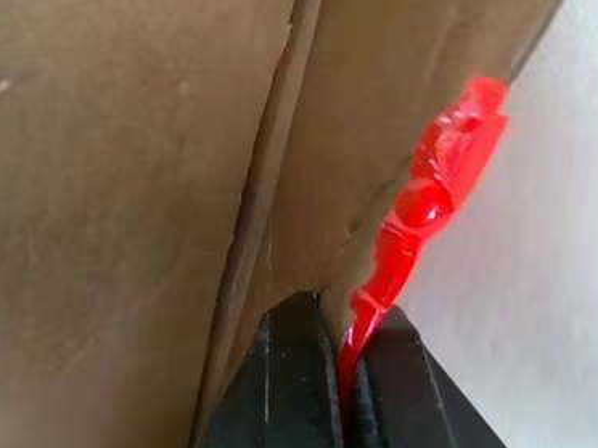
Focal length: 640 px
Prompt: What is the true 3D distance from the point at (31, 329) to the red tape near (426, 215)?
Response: 0.055 meters or so.

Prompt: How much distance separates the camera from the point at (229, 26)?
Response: I'd estimate 0.091 meters.

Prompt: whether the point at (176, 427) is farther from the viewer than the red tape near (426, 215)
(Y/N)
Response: Y

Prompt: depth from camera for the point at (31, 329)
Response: About 0.085 meters from the camera.

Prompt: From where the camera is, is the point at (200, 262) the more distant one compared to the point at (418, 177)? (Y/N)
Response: Y

